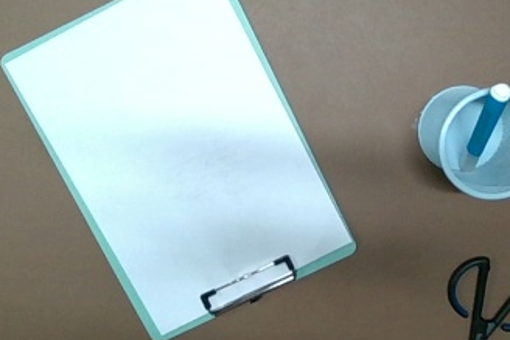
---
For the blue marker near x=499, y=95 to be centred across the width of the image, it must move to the left.
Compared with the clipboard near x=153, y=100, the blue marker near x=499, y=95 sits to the right in the photo.
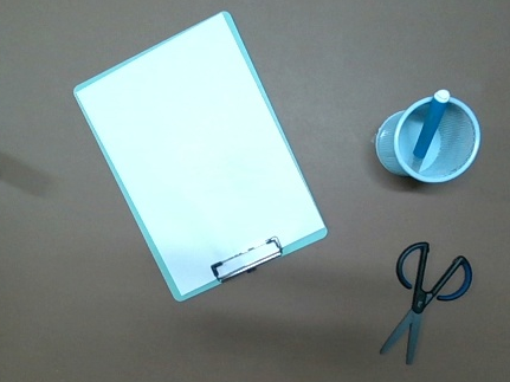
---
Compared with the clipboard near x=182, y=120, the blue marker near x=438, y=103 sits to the right in the photo.
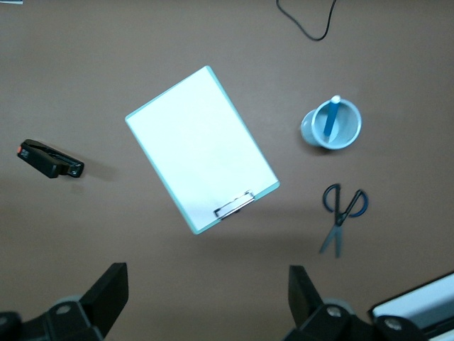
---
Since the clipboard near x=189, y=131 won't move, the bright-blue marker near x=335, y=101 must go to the left in the image to meet it.
